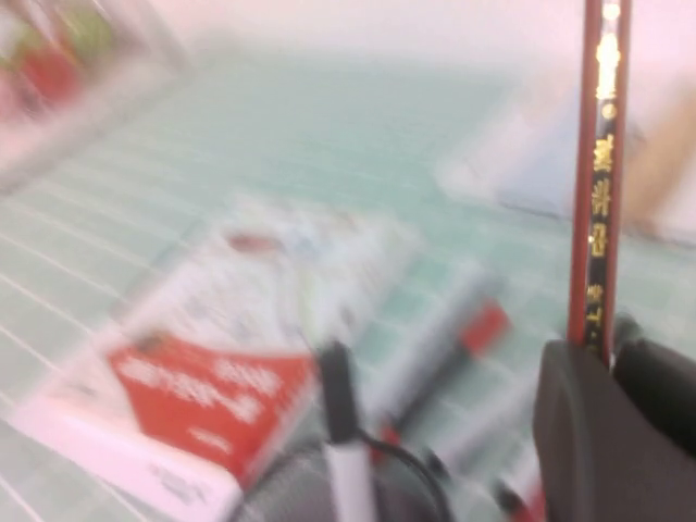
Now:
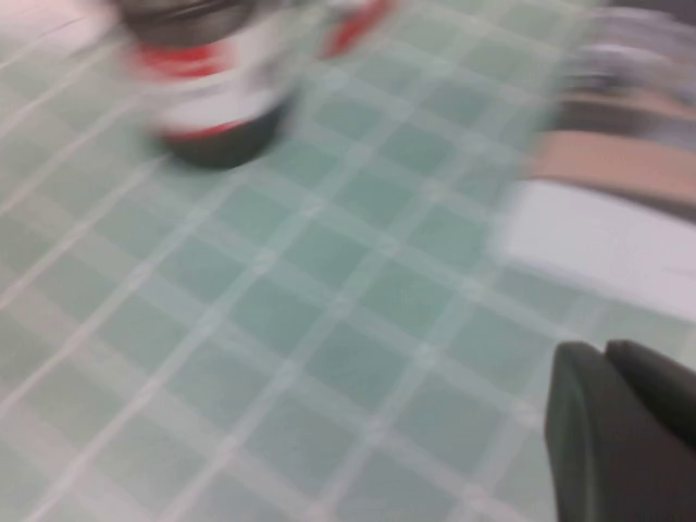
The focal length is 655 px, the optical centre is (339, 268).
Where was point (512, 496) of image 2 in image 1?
out of view
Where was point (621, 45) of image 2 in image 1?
out of view
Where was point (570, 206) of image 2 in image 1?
out of view
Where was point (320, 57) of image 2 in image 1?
out of view
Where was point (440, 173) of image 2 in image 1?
out of view
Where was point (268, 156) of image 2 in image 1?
out of view
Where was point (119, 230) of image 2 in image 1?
out of view
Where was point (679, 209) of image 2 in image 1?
out of view
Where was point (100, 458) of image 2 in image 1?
out of view
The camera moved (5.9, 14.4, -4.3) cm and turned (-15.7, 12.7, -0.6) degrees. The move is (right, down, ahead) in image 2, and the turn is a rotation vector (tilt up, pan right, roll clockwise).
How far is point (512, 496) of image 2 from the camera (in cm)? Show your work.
In image 1: out of view, so can't triangulate
Estimated depth ≈ 19.1 cm
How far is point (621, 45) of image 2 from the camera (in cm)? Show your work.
In image 1: out of view, so can't triangulate
Estimated depth ≈ 28.1 cm
